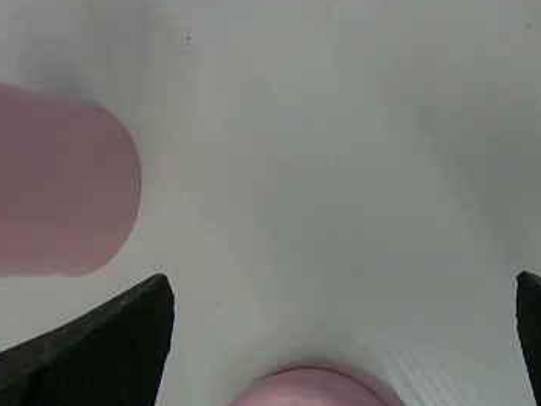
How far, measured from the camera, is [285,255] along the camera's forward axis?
30.6 cm

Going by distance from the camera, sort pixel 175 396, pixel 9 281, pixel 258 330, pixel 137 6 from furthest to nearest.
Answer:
pixel 9 281, pixel 137 6, pixel 175 396, pixel 258 330

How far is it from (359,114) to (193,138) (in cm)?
9.9

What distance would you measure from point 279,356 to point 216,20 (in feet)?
0.611

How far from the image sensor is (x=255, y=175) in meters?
0.319

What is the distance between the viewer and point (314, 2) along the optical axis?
30.9 centimetres

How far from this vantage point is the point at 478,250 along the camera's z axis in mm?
256

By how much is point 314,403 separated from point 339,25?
18.3 cm

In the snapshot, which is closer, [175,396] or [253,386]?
[253,386]

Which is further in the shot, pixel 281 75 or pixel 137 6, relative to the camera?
pixel 137 6

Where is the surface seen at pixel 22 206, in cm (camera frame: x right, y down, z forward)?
(-11.4, 0.2, 29.5)

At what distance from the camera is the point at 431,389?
0.859ft

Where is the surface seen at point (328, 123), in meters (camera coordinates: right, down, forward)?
(0.030, -0.040, 0.300)

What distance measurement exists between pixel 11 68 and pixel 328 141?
24.5 cm

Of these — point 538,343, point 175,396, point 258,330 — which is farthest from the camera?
point 175,396

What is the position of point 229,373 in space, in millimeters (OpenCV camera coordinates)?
(-21, 89, 317)

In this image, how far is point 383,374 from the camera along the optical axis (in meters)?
0.273

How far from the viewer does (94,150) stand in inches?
13.17

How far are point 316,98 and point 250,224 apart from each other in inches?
2.90

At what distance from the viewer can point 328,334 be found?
0.951 ft

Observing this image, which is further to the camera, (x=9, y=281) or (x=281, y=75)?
(x=9, y=281)

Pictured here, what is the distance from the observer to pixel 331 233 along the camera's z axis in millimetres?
294

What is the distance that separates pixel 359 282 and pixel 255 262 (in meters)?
0.059
